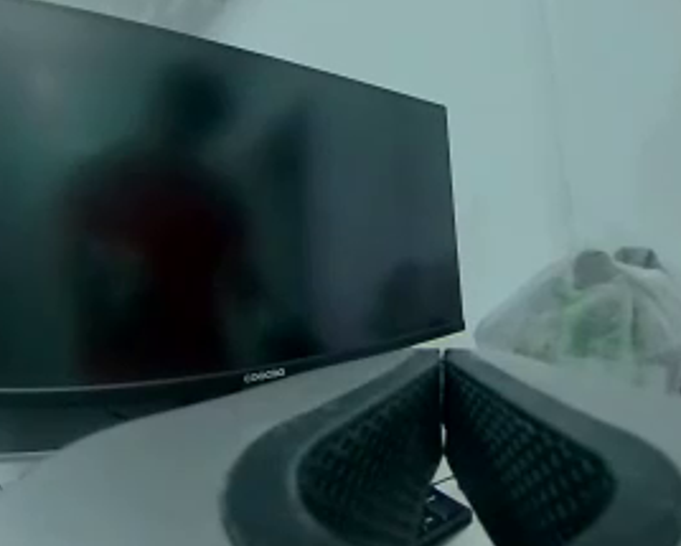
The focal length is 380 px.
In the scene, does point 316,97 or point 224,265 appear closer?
point 224,265

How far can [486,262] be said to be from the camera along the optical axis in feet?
2.60

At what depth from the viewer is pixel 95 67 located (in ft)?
1.06

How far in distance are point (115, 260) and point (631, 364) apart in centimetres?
54.7

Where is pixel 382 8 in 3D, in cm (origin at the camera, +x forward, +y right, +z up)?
(101.4, 10.2, 82.5)

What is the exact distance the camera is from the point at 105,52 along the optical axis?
326 millimetres

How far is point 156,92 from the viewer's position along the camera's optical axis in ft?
1.17

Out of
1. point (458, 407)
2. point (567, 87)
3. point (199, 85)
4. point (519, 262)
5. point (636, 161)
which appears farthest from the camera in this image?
point (519, 262)

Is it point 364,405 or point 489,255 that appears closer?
point 364,405

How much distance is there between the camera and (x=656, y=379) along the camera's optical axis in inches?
14.04

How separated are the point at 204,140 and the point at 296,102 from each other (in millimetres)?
123

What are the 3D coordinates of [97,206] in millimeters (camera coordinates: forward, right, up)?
(343, -227, 49)

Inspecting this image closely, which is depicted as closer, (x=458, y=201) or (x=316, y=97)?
(x=316, y=97)

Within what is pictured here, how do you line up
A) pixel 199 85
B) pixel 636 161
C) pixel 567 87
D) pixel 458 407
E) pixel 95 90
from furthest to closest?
pixel 567 87, pixel 636 161, pixel 199 85, pixel 95 90, pixel 458 407

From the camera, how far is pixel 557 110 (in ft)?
2.00

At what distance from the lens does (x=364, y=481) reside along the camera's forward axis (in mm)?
85

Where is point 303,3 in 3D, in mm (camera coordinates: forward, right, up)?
(1461, -221, 1182)

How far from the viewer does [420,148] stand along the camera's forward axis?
1.781 feet

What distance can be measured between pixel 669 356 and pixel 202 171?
21.99 inches

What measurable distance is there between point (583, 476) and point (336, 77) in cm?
50.3

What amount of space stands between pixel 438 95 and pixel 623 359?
74.1cm

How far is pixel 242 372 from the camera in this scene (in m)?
0.42

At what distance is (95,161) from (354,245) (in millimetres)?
300
